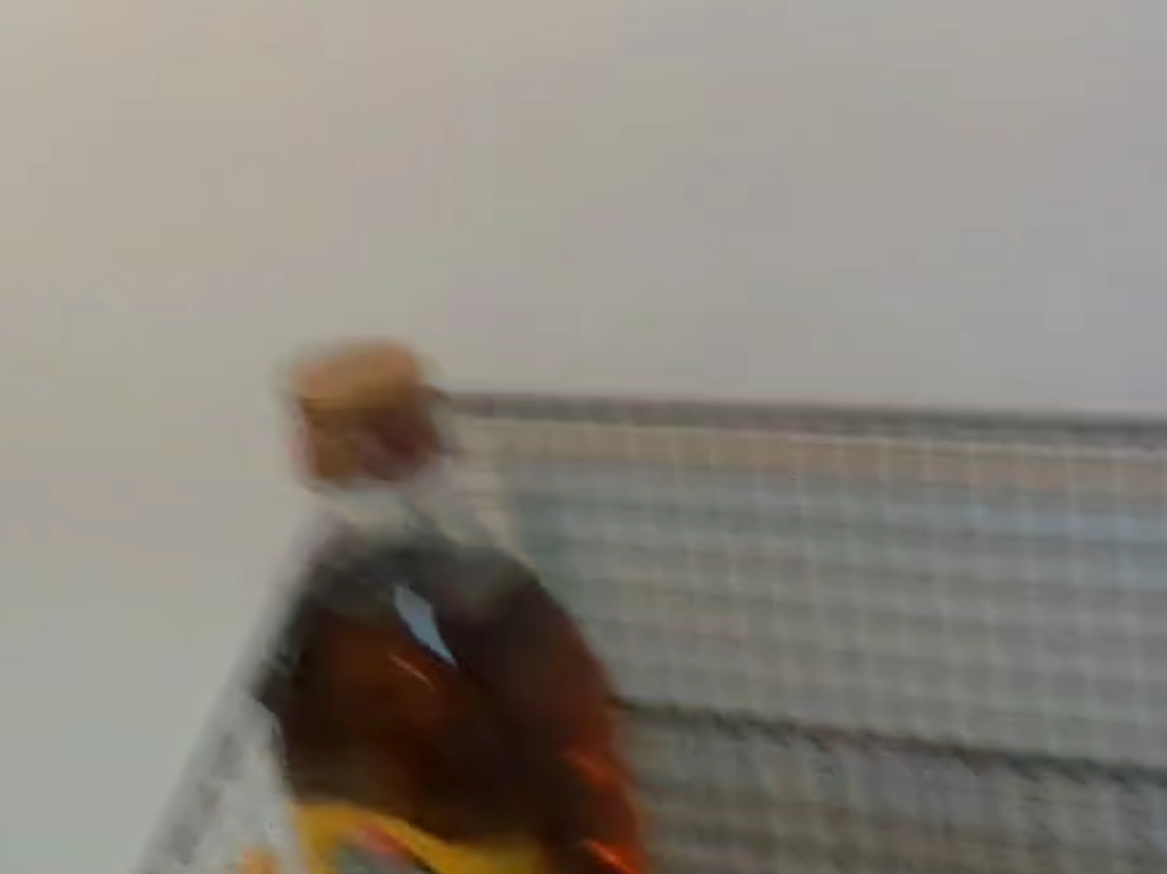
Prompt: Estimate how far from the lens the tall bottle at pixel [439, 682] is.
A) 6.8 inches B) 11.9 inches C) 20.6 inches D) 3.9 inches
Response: C

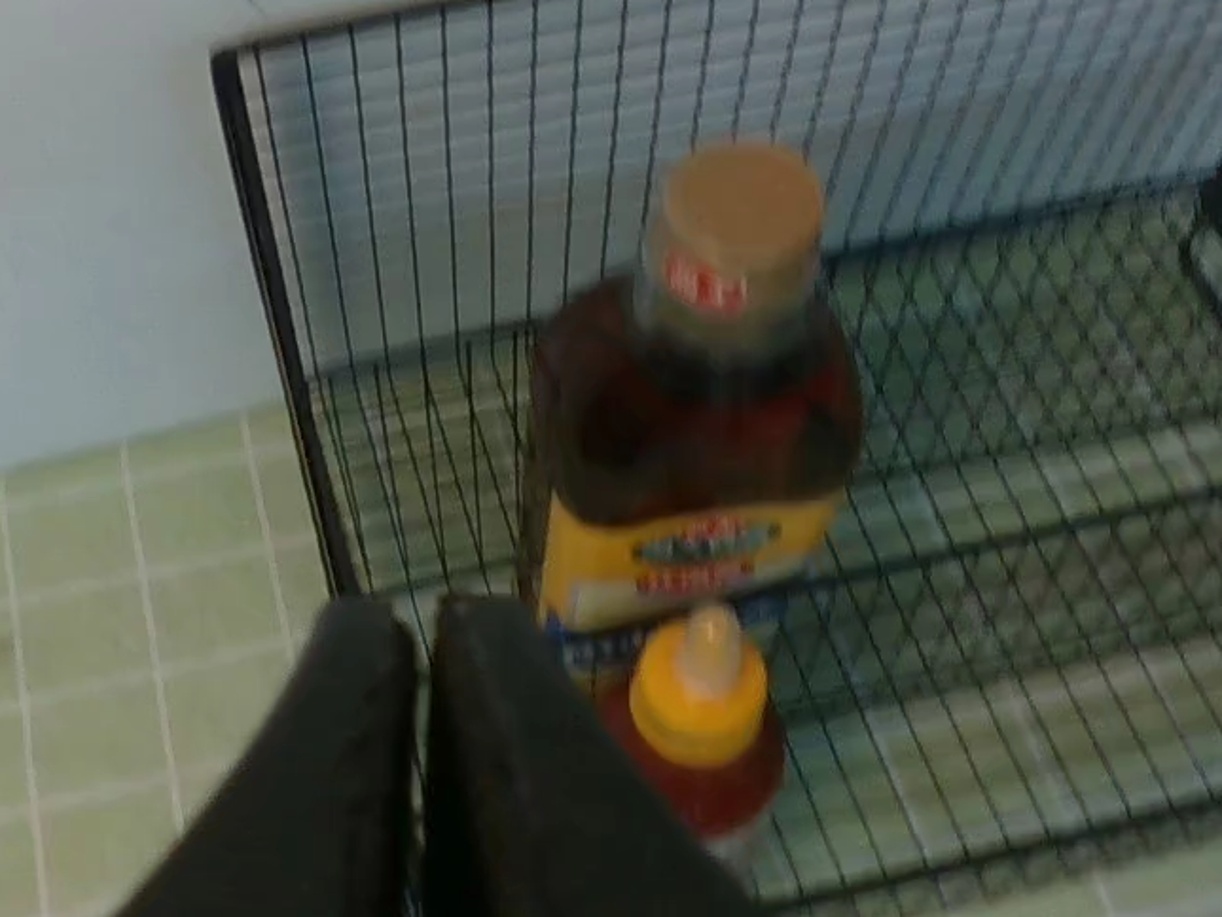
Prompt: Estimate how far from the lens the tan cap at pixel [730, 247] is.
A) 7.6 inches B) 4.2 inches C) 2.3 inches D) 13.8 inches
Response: D

